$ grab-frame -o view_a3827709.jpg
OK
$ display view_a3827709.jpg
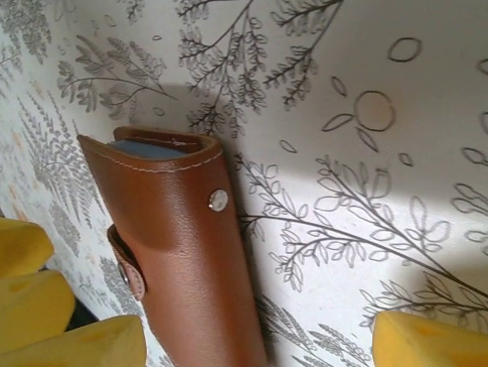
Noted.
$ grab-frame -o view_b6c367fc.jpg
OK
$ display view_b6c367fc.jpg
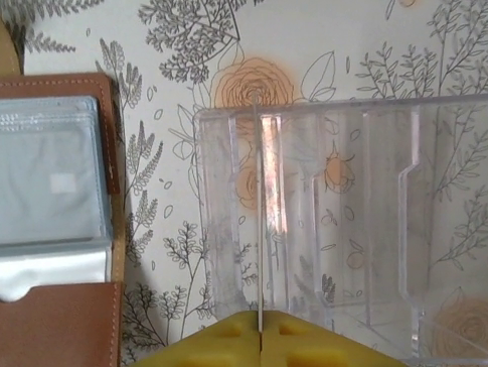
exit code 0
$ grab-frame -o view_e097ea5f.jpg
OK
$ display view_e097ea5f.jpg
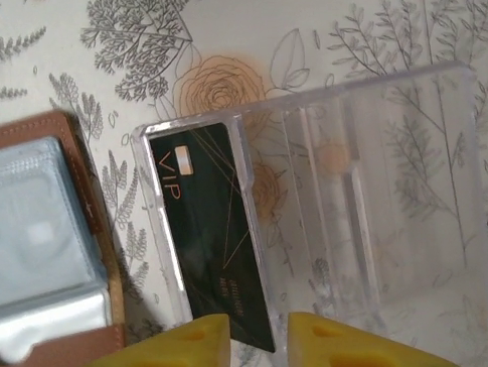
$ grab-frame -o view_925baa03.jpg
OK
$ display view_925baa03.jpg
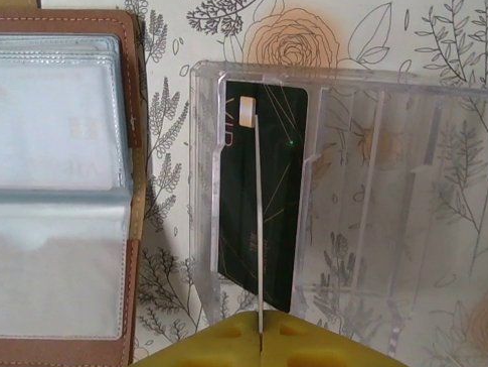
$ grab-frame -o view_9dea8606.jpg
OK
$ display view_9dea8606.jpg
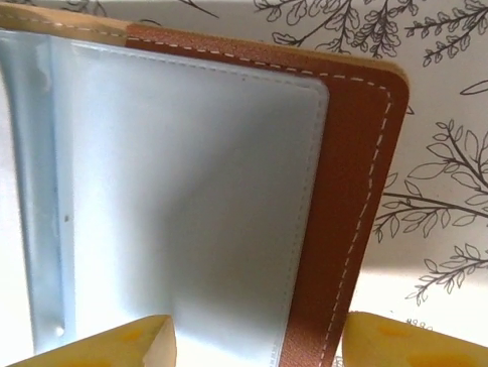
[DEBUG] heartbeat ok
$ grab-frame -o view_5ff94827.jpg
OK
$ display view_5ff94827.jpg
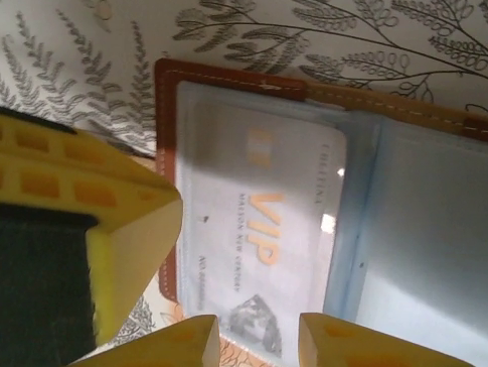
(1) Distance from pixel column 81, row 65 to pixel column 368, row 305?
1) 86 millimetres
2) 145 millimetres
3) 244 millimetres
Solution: 2
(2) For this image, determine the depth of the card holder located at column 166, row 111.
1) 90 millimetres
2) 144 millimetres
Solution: 2
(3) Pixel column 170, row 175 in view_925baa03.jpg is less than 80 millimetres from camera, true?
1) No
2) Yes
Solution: 1
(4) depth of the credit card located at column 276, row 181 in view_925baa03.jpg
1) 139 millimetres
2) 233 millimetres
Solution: 1
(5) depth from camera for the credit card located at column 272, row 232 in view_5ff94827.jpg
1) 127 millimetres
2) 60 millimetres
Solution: 1
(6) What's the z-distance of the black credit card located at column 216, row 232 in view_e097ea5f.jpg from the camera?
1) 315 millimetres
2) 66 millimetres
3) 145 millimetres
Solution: 3
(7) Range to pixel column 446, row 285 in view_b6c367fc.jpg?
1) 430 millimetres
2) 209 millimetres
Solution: 2
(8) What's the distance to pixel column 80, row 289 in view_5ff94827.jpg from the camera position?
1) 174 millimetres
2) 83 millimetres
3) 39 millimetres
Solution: 2
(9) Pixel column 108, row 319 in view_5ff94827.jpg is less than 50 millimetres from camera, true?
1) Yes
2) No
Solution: 2
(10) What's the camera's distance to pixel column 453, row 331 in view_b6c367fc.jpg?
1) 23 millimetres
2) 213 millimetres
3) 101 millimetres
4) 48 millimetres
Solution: 2
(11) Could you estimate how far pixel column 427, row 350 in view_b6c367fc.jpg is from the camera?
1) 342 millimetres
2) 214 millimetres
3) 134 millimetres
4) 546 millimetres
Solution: 2
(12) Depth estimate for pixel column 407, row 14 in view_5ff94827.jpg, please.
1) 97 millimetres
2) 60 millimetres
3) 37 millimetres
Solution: 1
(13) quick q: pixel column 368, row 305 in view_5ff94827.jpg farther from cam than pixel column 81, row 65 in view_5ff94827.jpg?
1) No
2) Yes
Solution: 1
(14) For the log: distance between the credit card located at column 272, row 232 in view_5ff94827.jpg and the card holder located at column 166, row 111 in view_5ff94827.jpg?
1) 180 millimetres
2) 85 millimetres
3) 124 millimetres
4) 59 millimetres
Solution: 4
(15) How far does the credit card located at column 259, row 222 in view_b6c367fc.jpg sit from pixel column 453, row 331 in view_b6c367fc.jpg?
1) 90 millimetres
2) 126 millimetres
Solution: 2
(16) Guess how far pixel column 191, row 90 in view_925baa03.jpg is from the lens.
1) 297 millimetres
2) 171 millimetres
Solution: 2
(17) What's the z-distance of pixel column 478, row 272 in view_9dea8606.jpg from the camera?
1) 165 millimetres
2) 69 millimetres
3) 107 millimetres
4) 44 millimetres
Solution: 3
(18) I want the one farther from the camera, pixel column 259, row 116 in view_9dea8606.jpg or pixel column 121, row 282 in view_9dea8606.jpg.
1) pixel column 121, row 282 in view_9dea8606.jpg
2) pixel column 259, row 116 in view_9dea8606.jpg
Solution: 1
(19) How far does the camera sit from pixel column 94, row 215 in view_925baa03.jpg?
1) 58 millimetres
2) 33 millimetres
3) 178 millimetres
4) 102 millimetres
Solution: 3
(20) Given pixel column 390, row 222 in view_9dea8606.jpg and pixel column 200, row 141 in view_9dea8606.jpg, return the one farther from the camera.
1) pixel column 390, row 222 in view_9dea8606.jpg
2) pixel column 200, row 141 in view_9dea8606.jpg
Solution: 1
